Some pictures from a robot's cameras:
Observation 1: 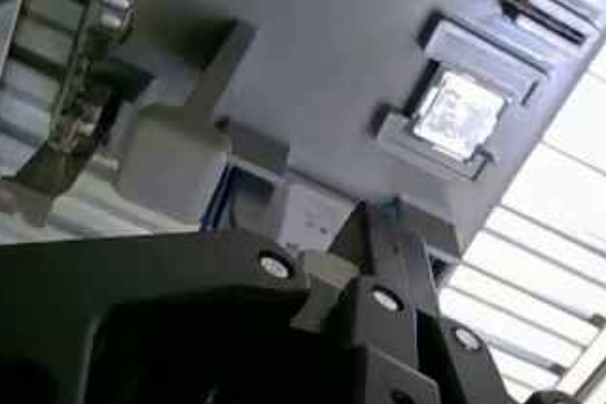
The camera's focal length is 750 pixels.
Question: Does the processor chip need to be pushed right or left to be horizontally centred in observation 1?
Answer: left

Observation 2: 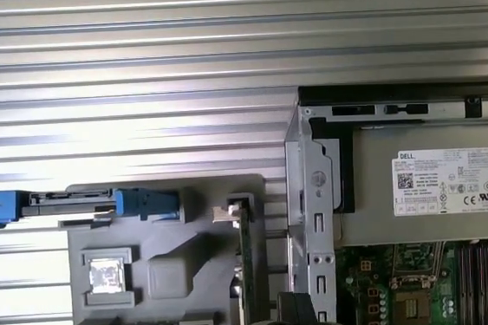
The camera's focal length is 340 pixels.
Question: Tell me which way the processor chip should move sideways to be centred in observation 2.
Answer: right

